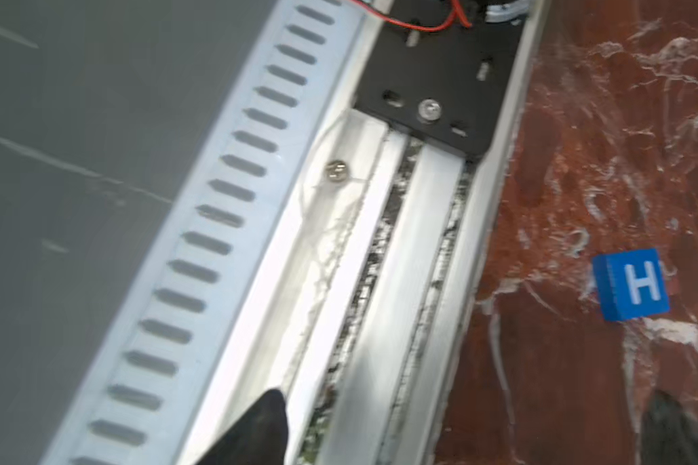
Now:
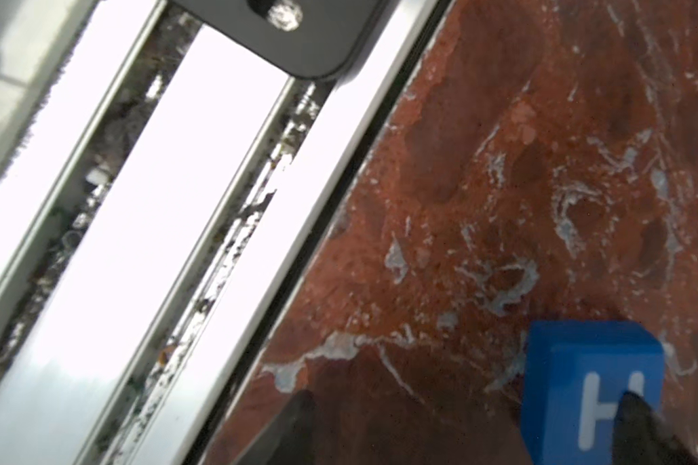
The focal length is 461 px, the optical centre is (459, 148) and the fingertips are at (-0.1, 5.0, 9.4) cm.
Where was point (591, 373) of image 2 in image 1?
[627, 265]
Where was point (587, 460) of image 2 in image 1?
[640, 309]
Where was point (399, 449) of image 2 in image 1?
[548, 338]
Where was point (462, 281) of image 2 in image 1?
[554, 243]
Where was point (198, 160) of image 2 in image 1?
[427, 208]
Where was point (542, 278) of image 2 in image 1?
[590, 235]
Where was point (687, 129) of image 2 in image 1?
[632, 153]
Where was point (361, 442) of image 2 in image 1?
[529, 336]
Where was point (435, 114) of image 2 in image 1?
[524, 166]
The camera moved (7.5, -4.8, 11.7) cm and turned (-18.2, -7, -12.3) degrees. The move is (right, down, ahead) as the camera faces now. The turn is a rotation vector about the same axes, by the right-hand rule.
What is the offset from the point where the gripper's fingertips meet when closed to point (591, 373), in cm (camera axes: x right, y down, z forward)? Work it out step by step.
Match in image 1: (627, 265)
Lens distortion: small
Without the rotation = (627, 265) rotated by (18.2, 7, 12.3) degrees = (671, 158)
Shift in y = 158 − 373 = -215 px
Pixels from centre = 158 − 148 = 10 px
Depth = (focal length × move down − pixels from centre × move ahead) / shift = (461 × (-4.8) − 10 × 11.7) / (-215) = (-2212.8 − 117) / (-215) = -2329.8 / (-215) = 10.8 cm
Right of the camera ≈ 3.1 cm
Down from the camera ≈ 4.9 cm
Offset = (right, down, depth) − fingertips = (3.1, 4.9, 10.8) − (-0.1, 5.0, 9.4) = (3.2, -0.1, 1.4) cm
Is that point where the fingertips would close? maybe
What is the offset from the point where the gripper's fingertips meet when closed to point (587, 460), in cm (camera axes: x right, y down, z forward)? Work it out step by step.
Match in image 1: (640, 309)
Lens distortion: small
Without the rotation = (640, 309) rotated by (18.2, 7, 12.3) degrees = (670, 201)
Shift in y = 201 − 460 = -259 px
Pixels from centre = 201 − 148 = 53 px
Depth = (focal length × move down − pixels from centre × move ahead) / shift = (461 × (-4.8) − 53 × 11.7) / (-259) = (-2212.8 − 620.1) / (-259) = -2832.9 / (-259) = 10.9 cm
Right of the camera ≈ 3.0 cm
Down from the camera ≈ 6.9 cm
Offset = (right, down, depth) − fingertips = (3.0, 6.9, 10.9) − (-0.1, 5.0, 9.4) = (3.1, 1.9, 1.5) cm
Is that point where the fingertips would close? no
